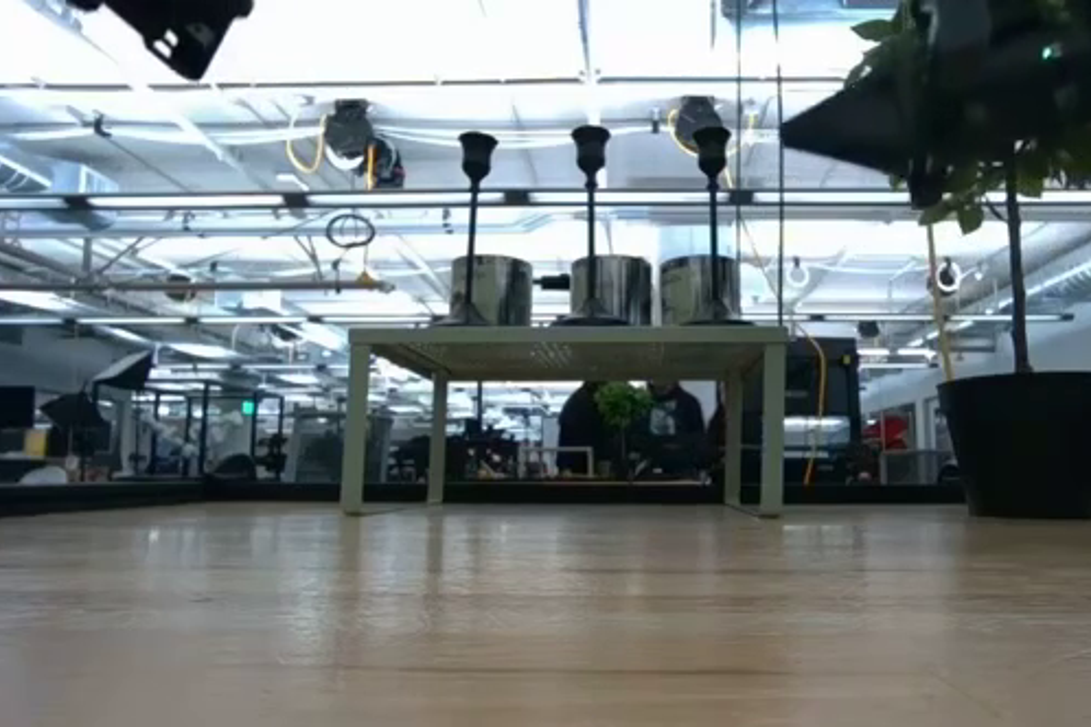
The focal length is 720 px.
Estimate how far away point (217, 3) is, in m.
0.37
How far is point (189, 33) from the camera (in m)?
0.45
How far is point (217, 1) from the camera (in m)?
0.36
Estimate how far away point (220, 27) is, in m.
0.45
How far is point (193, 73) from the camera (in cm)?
44.7
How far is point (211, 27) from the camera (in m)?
0.45
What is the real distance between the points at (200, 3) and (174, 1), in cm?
1.5
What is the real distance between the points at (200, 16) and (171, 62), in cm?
3.4
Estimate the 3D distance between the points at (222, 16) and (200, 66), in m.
0.04
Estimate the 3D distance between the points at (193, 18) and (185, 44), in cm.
2.3
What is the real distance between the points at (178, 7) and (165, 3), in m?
0.006
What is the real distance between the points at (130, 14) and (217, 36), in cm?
7.5
